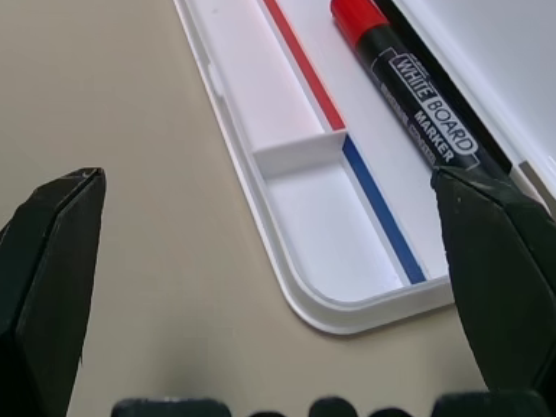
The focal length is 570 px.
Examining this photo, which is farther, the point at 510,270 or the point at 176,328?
the point at 176,328

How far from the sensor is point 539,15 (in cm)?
19.5

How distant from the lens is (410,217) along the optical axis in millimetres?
193

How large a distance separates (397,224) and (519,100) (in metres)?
0.064

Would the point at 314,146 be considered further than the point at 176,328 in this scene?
Yes

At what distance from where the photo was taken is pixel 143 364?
163 millimetres

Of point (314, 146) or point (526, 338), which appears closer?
point (526, 338)

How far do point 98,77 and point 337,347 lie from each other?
0.453ft

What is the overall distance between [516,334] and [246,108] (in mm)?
142

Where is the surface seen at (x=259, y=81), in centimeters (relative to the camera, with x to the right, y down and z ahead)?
(-0.8, -5.0, 22.2)

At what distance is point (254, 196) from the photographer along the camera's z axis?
0.633 feet

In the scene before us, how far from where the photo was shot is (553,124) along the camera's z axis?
191 mm

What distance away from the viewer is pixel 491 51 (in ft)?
0.689

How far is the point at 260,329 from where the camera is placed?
17.2 centimetres

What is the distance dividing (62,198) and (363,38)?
161 mm

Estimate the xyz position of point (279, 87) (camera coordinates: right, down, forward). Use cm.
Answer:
(0.0, -4.8, 22.1)

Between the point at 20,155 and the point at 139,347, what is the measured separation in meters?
0.085

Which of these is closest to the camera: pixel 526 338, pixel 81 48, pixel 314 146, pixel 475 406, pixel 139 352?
pixel 475 406

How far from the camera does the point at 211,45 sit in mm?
232

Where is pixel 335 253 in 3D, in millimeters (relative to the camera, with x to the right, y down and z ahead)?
(18, 14, 185)

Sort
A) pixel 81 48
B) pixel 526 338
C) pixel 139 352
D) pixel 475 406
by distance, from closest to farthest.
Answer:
1. pixel 475 406
2. pixel 526 338
3. pixel 139 352
4. pixel 81 48

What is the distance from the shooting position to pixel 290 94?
0.219 metres

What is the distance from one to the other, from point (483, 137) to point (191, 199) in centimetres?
10.2
